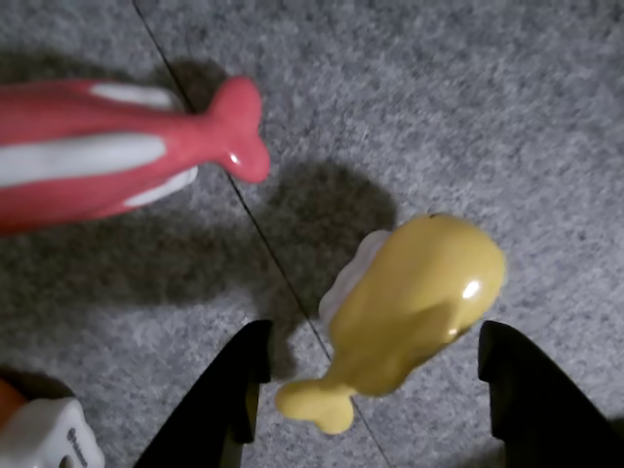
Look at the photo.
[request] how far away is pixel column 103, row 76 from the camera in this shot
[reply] The camera is 0.111 meters from pixel column 103, row 76.
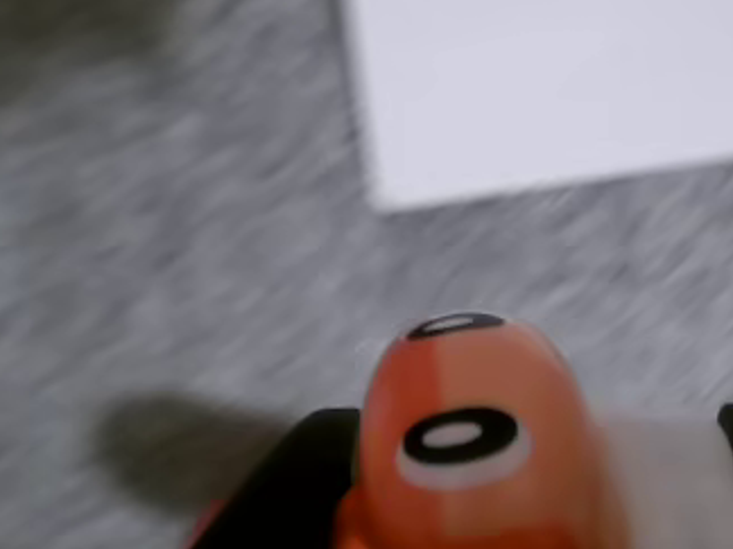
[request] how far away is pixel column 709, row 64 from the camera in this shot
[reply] The camera is 0.143 meters from pixel column 709, row 64.
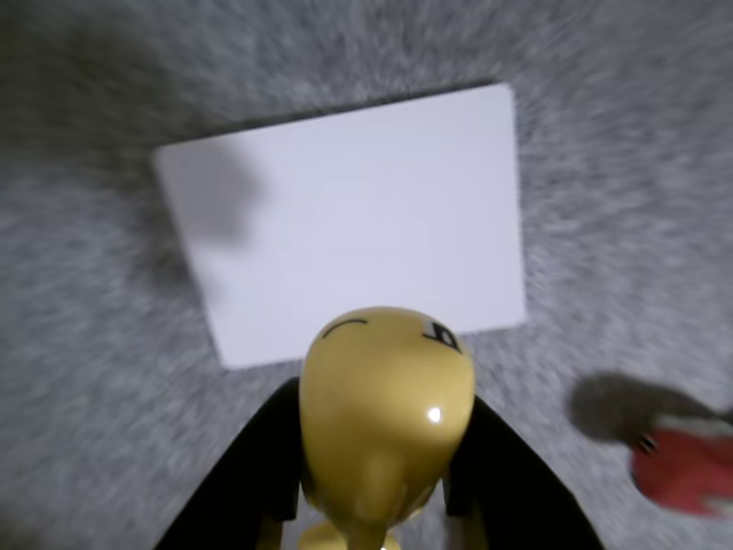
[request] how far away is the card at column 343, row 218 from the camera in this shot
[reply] The camera is 0.184 meters from the card at column 343, row 218.
